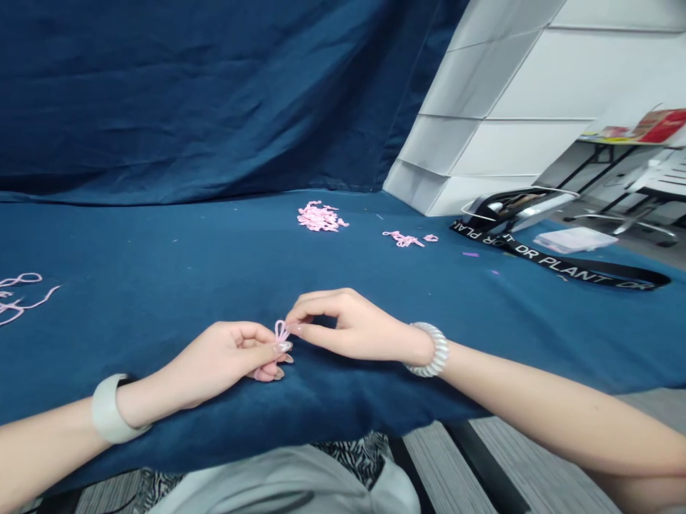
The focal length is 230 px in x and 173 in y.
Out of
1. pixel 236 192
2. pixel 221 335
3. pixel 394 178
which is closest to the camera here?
pixel 221 335

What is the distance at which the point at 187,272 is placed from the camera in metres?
0.313

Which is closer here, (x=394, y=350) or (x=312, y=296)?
(x=394, y=350)

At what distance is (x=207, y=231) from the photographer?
16.43 inches

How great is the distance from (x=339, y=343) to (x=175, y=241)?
1.268 ft

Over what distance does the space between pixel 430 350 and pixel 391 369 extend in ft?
0.242

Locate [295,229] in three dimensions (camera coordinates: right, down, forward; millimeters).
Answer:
(-103, -81, 485)

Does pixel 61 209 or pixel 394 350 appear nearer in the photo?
pixel 394 350

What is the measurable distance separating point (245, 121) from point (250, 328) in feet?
1.856

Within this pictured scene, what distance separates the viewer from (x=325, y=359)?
24.4cm

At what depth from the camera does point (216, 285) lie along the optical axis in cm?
30.3

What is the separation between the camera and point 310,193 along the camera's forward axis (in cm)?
67.9

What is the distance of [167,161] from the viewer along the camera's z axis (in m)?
0.449

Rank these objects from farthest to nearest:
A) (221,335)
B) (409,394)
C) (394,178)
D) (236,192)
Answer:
(394,178) → (236,192) → (409,394) → (221,335)

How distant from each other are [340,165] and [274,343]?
656 mm

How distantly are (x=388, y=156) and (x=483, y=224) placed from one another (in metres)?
0.338

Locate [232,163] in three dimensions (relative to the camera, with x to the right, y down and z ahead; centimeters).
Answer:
(-26.1, -30.2, 49.1)

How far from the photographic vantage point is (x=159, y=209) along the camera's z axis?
46.4 cm

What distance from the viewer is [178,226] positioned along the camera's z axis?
0.417 m

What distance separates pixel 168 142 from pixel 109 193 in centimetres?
23.0

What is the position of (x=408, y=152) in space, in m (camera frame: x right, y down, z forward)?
(0.162, -0.362, 0.654)

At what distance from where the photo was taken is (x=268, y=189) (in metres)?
0.622
